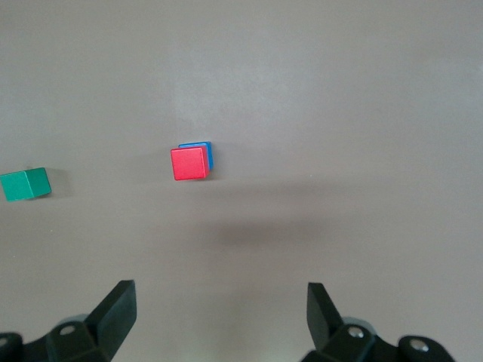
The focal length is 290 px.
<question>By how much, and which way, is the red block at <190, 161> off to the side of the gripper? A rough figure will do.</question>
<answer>68mm left</answer>
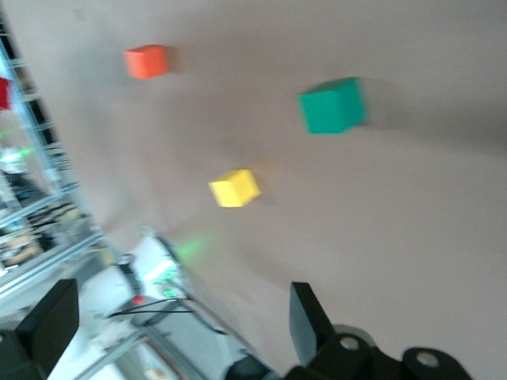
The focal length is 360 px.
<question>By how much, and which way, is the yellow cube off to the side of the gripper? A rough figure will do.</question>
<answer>53mm right</answer>
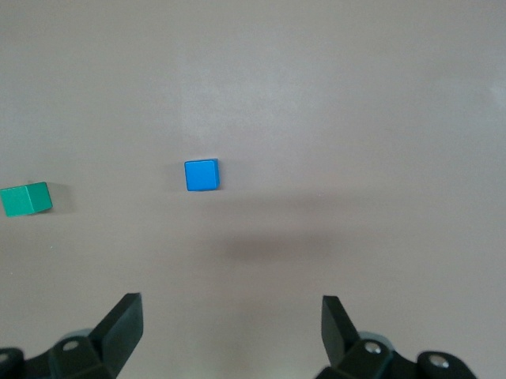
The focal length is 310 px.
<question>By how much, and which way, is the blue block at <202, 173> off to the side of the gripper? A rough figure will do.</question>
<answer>72mm left</answer>
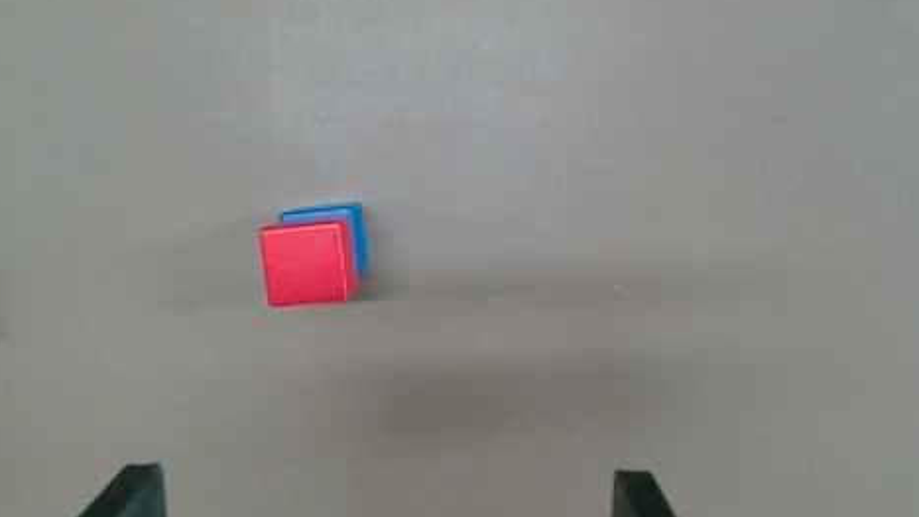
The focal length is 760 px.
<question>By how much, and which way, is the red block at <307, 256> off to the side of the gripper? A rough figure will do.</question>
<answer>70mm left</answer>
